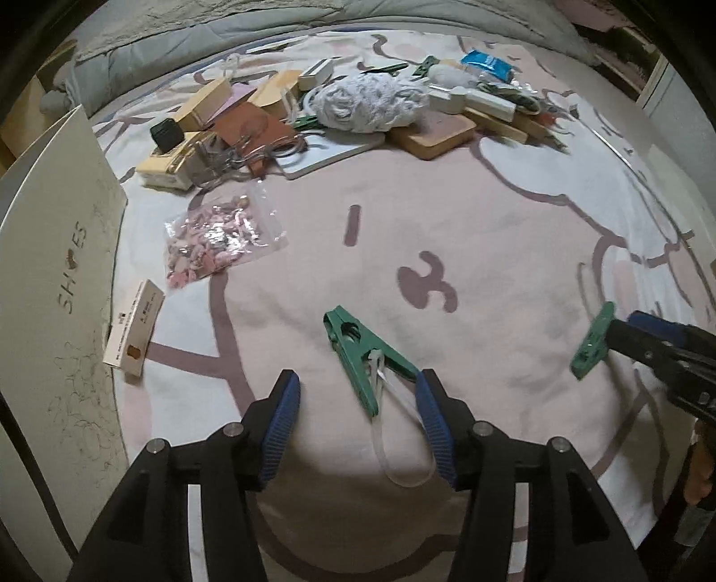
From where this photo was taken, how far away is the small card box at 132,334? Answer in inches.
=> 4.5 in
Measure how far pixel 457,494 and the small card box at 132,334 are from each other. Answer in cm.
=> 18.6 cm
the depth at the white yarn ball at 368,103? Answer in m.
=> 0.150 m
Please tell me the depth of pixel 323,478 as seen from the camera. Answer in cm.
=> 10.6 cm
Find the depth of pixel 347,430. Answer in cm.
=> 11.5 cm
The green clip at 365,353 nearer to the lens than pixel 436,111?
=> yes
